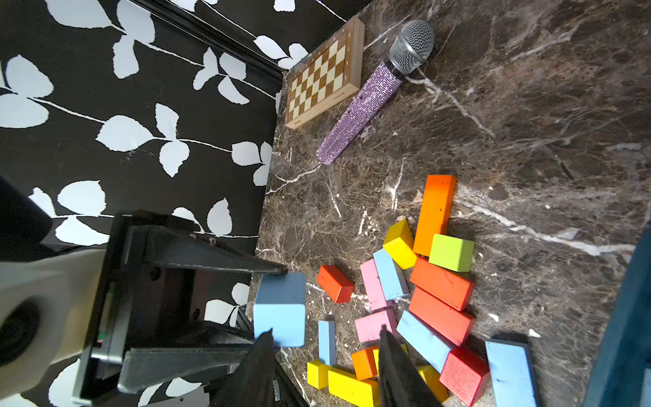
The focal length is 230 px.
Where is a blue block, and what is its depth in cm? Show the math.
Pixel: (279, 306)
Endpoints: (253, 309), (305, 309)
Size in pixels = 305 − 253 = 52 px
Actual size ≈ 2.8 cm
Depth = focal length × actual size / size in pixels = 230 × 2.8 / 52 = 12.4 cm
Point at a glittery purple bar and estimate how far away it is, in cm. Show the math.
Pixel: (380, 86)
Endpoints: (320, 160), (391, 73)
Size in pixels = √((391 − 320)² + (160 − 73)²) = 112 px
Actual size ≈ 17.5 cm
Depth = focal length × actual size / size in pixels = 230 × 17.5 / 112 = 35.9 cm
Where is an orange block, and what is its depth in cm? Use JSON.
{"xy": [441, 184], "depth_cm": 25.9}
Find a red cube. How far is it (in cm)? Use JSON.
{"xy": [464, 378], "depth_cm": 20.5}
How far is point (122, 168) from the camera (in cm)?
54.9
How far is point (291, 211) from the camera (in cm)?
55.6
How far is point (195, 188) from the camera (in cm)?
63.9
